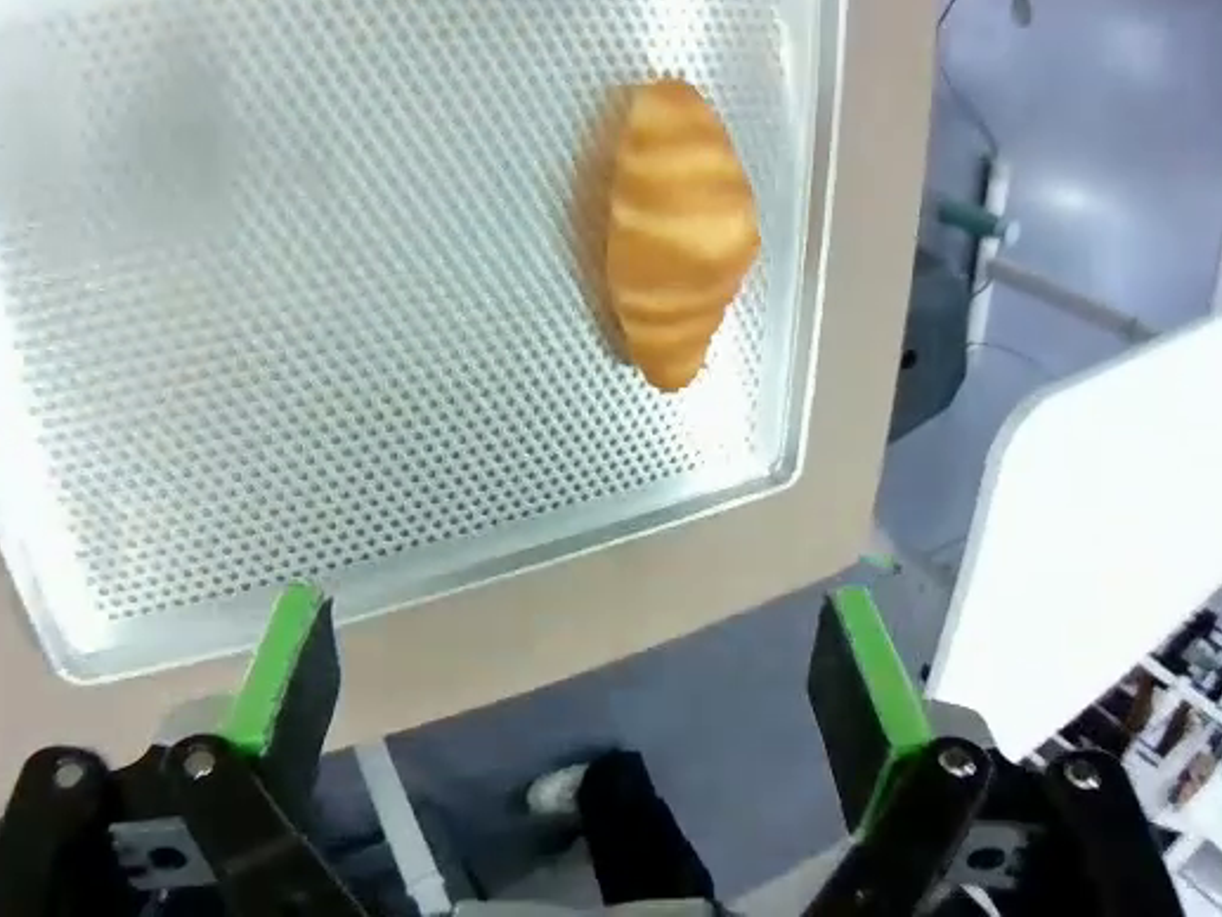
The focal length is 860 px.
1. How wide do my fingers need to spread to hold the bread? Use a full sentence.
A gripper closing on the bread needs an opening of about 6.5 centimeters.
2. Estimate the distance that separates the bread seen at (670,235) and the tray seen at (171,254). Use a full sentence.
Measured point to point, the bread and the tray are 19.7 centimeters apart.
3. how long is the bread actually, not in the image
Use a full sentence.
From one end to the other, the bread is roughly 13.5 centimeters.
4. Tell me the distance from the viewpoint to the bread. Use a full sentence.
The depth of the bread is 34.2 centimeters.
